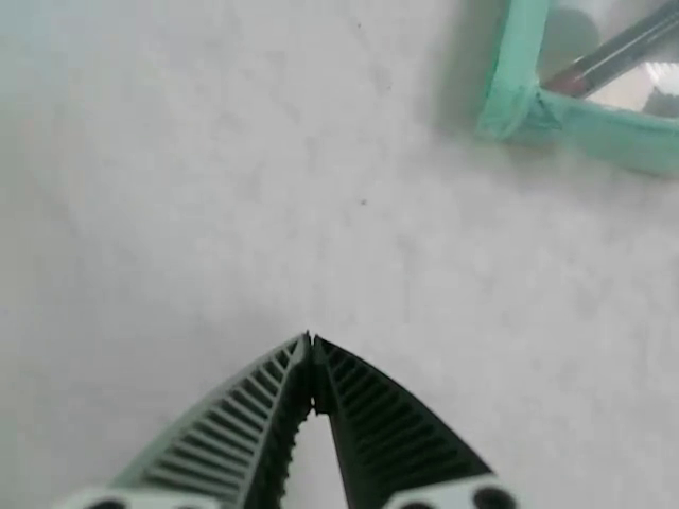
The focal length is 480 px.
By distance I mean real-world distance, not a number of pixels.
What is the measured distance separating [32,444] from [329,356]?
0.10m

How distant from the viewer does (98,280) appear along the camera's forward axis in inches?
6.24

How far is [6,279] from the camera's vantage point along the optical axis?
155 mm

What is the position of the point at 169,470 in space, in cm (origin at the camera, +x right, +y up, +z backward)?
(-3.0, -3.8, -8.5)

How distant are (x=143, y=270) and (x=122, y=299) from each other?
11 mm

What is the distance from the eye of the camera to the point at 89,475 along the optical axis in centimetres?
14.5

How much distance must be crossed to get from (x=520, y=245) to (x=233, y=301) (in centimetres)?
9.5

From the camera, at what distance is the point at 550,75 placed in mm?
169

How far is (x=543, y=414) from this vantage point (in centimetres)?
14.5

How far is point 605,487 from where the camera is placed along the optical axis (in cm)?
14.0

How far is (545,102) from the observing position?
156mm

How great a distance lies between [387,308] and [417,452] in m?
0.07

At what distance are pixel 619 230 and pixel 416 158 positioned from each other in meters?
0.07

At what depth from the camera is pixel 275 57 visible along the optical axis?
176 millimetres

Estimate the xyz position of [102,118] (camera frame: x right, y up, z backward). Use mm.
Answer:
(-85, 49, -172)

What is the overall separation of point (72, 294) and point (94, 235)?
0.02m

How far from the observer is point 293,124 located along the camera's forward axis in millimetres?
169

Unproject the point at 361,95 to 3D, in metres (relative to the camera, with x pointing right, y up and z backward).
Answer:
(0.007, 0.056, -0.171)
